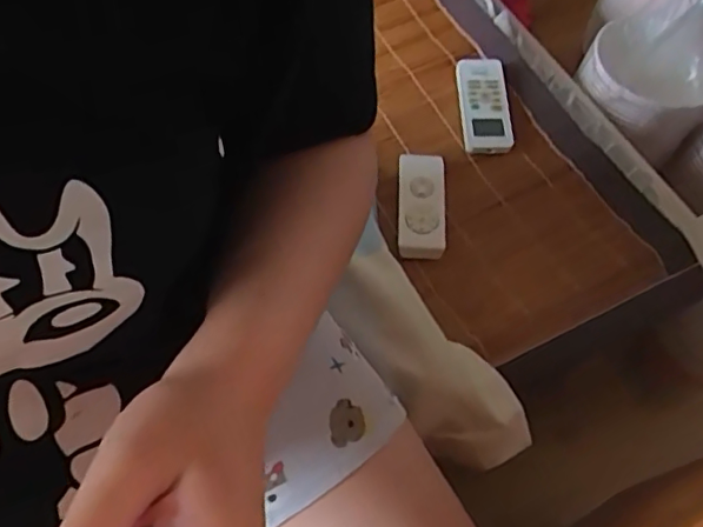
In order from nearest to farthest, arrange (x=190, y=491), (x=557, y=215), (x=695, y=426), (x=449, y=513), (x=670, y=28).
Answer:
(x=190, y=491)
(x=449, y=513)
(x=557, y=215)
(x=670, y=28)
(x=695, y=426)

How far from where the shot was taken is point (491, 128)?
0.731 meters

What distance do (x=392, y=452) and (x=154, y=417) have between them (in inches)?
10.84

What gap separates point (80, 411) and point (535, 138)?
54.1 centimetres

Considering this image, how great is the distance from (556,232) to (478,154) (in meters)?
0.125

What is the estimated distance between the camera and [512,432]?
581mm

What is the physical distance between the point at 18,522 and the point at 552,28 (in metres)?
1.268

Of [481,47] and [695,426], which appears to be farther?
[695,426]

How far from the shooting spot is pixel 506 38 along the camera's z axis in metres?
0.802

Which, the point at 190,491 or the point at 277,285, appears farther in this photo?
the point at 277,285

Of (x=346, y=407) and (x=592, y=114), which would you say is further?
(x=592, y=114)

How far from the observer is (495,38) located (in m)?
0.801

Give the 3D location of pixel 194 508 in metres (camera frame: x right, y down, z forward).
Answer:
(-0.053, 0.083, 0.221)

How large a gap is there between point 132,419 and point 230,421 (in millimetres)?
37

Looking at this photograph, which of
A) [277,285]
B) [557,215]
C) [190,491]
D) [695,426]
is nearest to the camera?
[190,491]

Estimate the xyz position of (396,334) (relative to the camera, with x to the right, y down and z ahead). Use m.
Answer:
(0.039, 0.063, 0.577)

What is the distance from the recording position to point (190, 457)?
0.757 ft

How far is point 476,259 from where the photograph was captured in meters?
0.690

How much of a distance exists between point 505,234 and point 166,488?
1.719ft

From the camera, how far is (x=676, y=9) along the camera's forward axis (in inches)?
32.07

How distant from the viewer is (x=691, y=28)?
30.48 inches

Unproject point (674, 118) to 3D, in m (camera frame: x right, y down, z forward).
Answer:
(0.389, -0.175, 0.788)

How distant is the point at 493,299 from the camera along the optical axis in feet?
2.178
